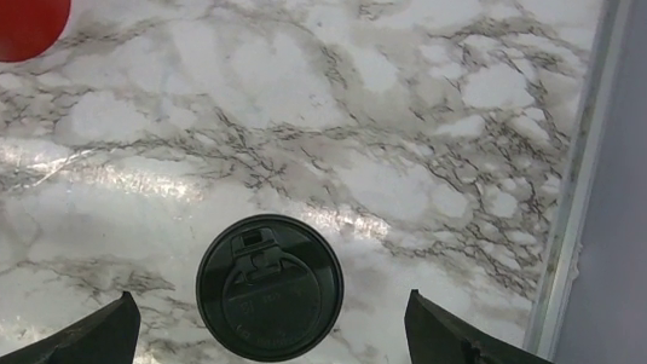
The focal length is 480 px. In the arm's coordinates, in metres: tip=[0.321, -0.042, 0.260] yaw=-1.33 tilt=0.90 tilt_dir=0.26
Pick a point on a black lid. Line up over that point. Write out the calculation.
Black lid: at (269, 284)
Spot straight below the gripper: (286, 284)
Error right in the picture ≈ -0.010 m
Error up in the picture ≈ -0.001 m
Picture right, in the arm's axes = (cos(yaw), sin(yaw)) = (cos(-1.33), sin(-1.33)) = (0.238, -0.971)
Picture up, in the arm's axes = (-sin(yaw), cos(yaw)) = (0.971, 0.238)
Move = error right · picture right + error up · picture up = -0.010 · (0.238, -0.971) + (-0.001) · (0.971, 0.238) = (-0.003, 0.009) m
Target = tip + move = (0.321, -0.042) + (-0.003, 0.009) = (0.318, -0.033) m
Distance to move = √((-0.003)² + 0.009²) = 0.009 m
Lined up before moving (within 0.02 m)? 0.009 < 0.02, so yes
